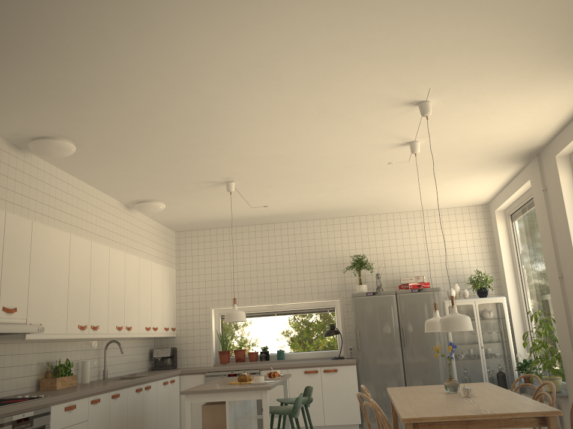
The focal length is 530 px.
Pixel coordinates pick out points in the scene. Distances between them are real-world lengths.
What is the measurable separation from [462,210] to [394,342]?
2.16m

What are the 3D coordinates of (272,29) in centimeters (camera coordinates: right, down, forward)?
(-8, -101, 290)

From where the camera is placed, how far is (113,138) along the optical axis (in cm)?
429

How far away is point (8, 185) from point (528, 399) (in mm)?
4090

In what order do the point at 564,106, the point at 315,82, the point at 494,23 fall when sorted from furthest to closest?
the point at 564,106 → the point at 315,82 → the point at 494,23

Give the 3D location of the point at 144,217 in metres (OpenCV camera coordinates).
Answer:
(-1.82, 0.04, 6.88)

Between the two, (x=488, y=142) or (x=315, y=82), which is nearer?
(x=315, y=82)

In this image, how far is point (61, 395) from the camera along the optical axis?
165 inches

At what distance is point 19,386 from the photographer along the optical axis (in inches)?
182

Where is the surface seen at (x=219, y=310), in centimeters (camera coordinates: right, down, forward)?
(-98, 140, 780)

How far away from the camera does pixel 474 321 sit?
673cm

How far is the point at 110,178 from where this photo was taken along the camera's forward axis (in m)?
5.29

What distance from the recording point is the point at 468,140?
4.83 m

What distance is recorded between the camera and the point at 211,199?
6298mm

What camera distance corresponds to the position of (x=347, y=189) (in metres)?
6.24

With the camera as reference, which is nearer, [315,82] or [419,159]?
[315,82]

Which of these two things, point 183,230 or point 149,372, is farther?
point 183,230

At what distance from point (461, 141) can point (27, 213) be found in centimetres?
381

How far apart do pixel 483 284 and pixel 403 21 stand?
4.84 metres

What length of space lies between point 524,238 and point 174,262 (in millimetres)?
4804

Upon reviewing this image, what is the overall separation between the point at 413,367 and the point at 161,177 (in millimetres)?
3873

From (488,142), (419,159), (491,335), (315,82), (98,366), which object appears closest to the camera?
(315,82)

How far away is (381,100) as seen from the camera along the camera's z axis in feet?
12.7
